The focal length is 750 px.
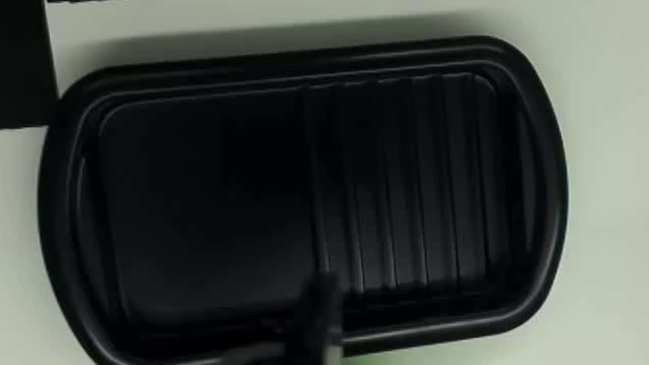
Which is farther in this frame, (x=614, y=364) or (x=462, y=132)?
(x=614, y=364)

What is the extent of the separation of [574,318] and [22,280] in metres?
0.294

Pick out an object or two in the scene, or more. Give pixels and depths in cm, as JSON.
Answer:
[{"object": "black tray", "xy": [210, 202], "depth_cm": 38.7}]

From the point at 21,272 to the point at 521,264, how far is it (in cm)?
25.6

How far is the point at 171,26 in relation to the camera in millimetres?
380

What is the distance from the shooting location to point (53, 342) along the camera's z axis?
390 mm

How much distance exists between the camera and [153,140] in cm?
38.1

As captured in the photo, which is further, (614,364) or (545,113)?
(614,364)

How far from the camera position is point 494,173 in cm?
39.6

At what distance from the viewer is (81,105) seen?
0.363 meters

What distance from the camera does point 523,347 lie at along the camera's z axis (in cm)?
41.2

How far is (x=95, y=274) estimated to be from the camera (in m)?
0.378

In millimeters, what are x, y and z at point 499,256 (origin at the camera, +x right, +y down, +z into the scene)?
(96, 41, 401)

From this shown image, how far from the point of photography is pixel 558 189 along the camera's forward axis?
38.6cm

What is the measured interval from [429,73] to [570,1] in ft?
0.290

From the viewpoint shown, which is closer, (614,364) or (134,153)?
(134,153)

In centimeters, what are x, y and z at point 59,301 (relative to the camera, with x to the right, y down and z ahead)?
(-12.6, 5.7, 37.1)

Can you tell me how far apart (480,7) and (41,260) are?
10.19 inches
